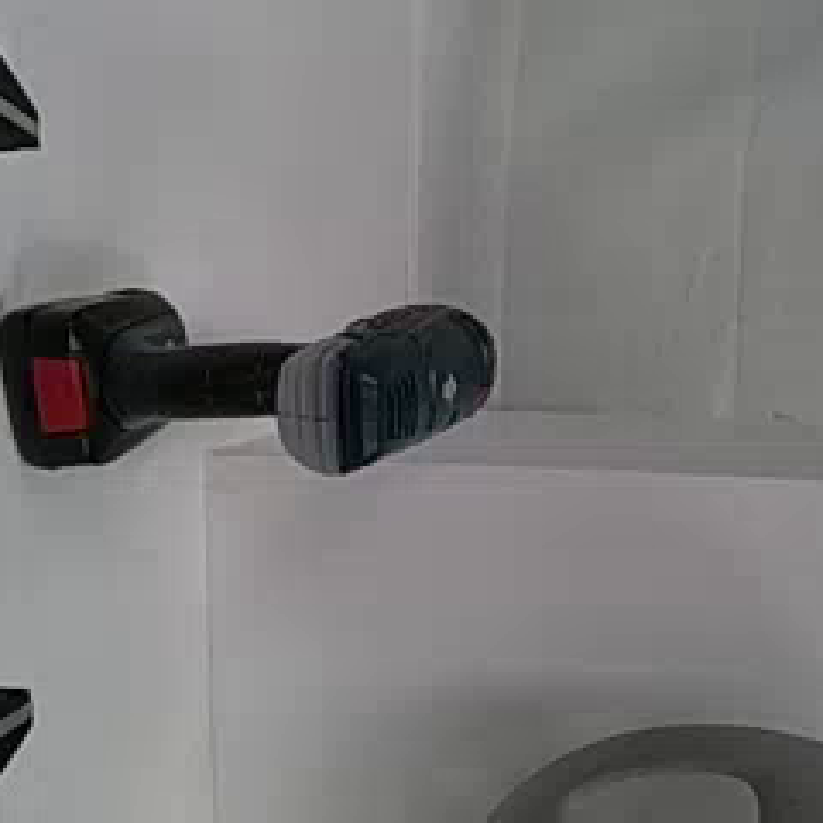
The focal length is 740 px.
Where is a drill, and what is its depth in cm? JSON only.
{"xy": [368, 389], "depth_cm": 23.0}
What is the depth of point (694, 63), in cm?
88.6
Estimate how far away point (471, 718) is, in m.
0.41
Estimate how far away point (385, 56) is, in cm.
81.9
